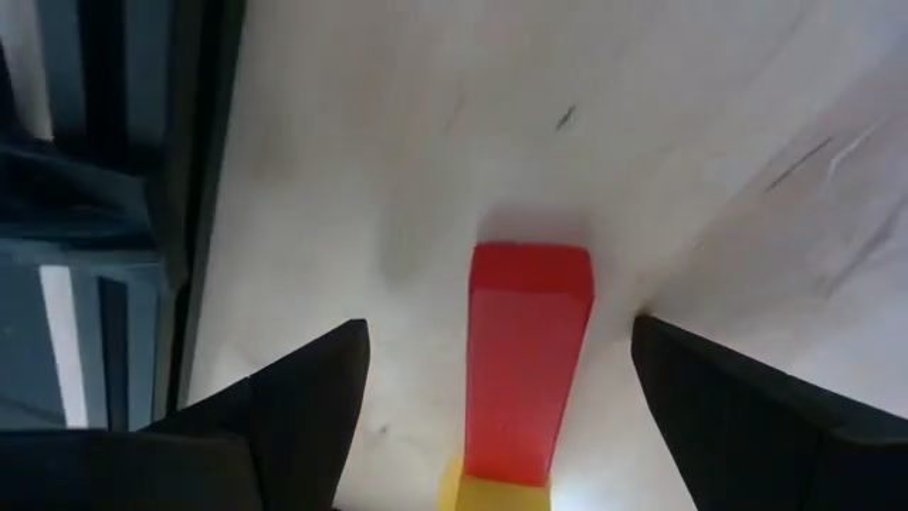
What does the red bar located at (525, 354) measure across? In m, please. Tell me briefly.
The span of the red bar located at (525, 354) from edge to edge is 0.023 m.
